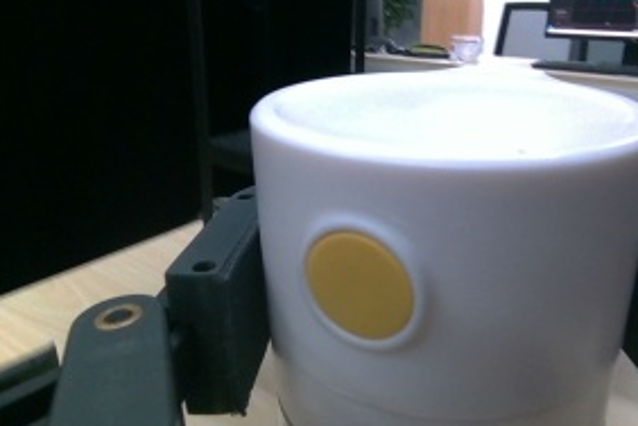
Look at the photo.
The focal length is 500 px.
The distance between the lens and the round yellow button at (x=360, y=279) is 6cm.
